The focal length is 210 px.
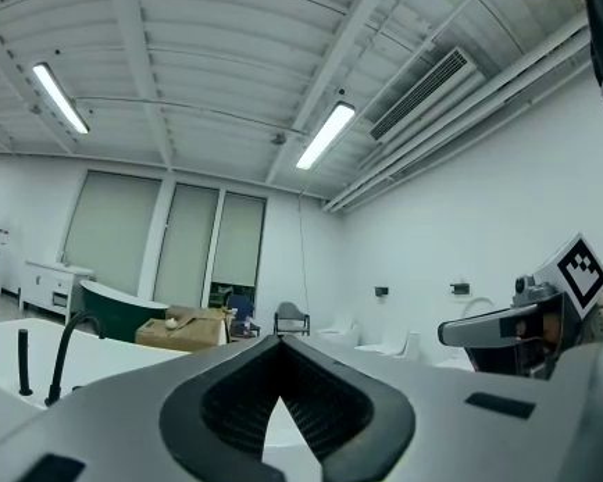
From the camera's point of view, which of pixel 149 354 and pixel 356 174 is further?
pixel 356 174

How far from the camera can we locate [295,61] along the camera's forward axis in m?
1.578

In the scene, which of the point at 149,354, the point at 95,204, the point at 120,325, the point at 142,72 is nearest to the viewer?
the point at 149,354

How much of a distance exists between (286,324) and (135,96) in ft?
12.751

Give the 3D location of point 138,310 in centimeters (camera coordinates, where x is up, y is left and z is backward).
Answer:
(-89.7, 198.9, -208.8)

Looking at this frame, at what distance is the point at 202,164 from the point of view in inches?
125.06

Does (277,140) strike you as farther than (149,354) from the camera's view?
Yes

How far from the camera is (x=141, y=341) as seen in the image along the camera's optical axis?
1416 millimetres

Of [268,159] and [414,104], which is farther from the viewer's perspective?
[268,159]

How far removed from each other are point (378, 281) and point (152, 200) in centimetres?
390.9

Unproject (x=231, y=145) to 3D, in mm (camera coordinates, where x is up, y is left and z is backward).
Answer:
(1434, 1026, -2823)

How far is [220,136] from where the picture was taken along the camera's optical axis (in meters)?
2.639

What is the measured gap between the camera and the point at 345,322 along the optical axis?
3.065m

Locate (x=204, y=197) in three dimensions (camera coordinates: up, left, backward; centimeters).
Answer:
(76.5, 171.0, -343.1)

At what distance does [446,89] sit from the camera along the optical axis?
1.397 metres

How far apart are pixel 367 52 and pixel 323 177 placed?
2207 millimetres

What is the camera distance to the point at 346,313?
3160 millimetres

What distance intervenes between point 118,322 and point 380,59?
400.0 cm

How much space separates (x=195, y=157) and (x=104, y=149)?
1.721 metres

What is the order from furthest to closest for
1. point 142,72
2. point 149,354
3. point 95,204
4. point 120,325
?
point 95,204, point 120,325, point 142,72, point 149,354

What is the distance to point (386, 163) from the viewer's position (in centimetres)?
245.5

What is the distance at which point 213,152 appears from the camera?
2.981 meters

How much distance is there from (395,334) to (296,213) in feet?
8.421
